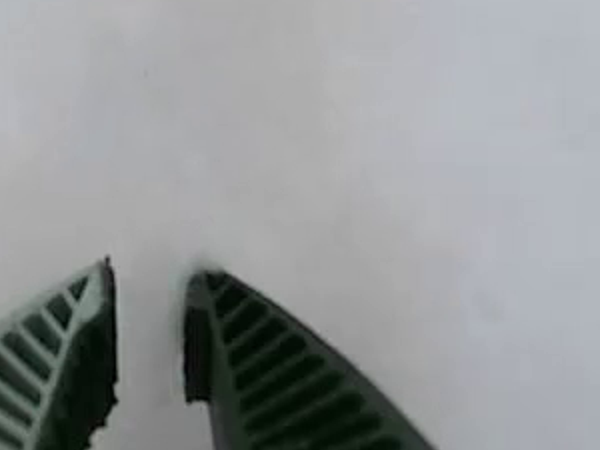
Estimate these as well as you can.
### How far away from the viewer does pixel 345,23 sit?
Approximately 5.3 inches

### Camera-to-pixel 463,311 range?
Approximately 4.9 inches

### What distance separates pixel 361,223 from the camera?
Approximately 5.1 inches

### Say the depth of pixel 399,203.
Approximately 5.1 inches

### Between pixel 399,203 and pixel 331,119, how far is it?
Approximately 0.6 inches

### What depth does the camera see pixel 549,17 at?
Approximately 4.9 inches

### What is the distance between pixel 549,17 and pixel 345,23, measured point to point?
Approximately 1.1 inches

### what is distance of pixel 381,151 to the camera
Approximately 5.1 inches

